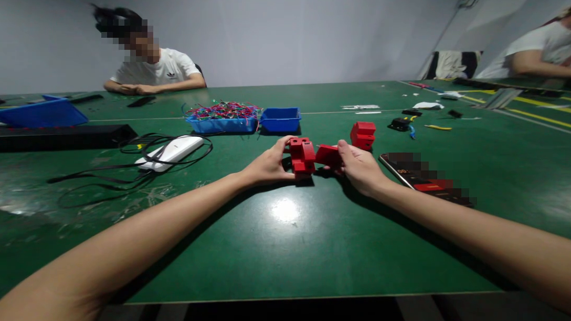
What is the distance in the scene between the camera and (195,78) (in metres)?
1.036

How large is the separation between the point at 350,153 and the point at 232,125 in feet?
1.164

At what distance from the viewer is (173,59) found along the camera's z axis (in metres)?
1.007

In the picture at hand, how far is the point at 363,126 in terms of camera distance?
38.1 cm

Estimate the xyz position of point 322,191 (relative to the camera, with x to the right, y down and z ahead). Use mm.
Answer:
(67, 74, 308)

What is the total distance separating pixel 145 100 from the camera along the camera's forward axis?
0.832 metres

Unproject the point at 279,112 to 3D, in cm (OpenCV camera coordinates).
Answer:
(-2.1, -21.4, 51.7)

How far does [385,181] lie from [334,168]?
0.301 feet

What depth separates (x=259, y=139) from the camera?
458 mm

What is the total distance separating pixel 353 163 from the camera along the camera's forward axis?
0.879ft

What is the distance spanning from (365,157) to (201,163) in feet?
1.130

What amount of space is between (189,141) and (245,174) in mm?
242

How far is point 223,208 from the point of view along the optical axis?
263mm

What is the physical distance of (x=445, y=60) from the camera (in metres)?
1.550

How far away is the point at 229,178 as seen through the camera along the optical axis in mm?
275

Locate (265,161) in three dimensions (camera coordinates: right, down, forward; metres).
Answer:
(-0.036, 0.001, 0.294)
